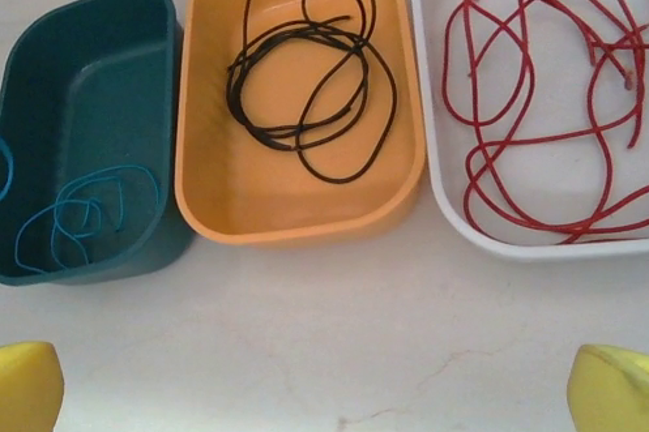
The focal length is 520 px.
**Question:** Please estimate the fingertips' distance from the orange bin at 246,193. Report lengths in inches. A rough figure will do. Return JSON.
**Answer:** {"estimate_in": 12}

